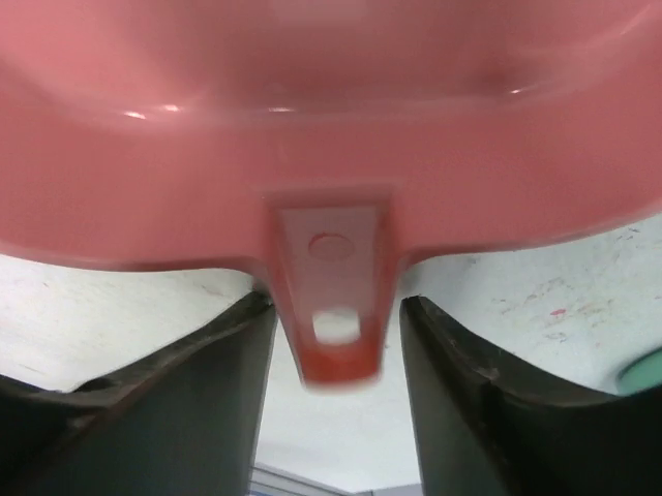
The TCP must translate sideways to align with the pink dustpan @ (303, 142), by 0.005 m left.
